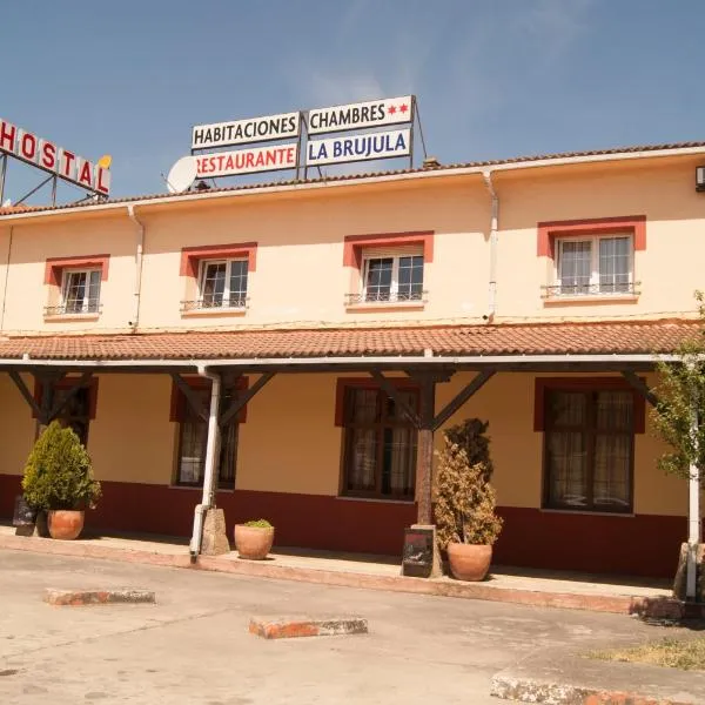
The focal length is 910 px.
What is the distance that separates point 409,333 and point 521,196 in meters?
2.61

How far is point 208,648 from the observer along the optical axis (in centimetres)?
723

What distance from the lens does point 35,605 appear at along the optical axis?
874cm

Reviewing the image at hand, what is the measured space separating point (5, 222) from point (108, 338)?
12.5ft

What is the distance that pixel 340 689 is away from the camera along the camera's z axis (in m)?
6.02

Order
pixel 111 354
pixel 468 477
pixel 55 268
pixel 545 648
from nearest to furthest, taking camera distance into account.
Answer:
pixel 545 648 < pixel 468 477 < pixel 111 354 < pixel 55 268

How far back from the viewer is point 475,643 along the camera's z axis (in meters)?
7.94

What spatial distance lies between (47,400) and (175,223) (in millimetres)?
3694

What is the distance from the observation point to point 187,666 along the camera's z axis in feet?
21.4

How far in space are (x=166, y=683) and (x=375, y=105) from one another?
1324 centimetres

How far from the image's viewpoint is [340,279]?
1420cm

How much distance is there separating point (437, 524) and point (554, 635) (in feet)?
10.1

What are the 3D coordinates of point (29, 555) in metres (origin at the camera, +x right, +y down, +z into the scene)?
(-4.59, 2.88, 12.87)

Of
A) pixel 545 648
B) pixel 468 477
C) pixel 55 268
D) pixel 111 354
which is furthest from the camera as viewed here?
pixel 55 268

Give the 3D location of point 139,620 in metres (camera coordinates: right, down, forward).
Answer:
(-1.94, 2.45, 8.25)

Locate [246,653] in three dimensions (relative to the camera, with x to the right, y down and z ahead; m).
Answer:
(-0.83, 2.35, 7.05)

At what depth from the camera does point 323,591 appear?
1075 centimetres

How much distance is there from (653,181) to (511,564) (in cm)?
564

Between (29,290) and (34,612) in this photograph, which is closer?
(34,612)

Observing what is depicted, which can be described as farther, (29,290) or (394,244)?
(29,290)

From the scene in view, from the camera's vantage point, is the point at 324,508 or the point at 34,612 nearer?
the point at 34,612

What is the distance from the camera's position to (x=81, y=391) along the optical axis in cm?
1644

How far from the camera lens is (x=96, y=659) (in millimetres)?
6578
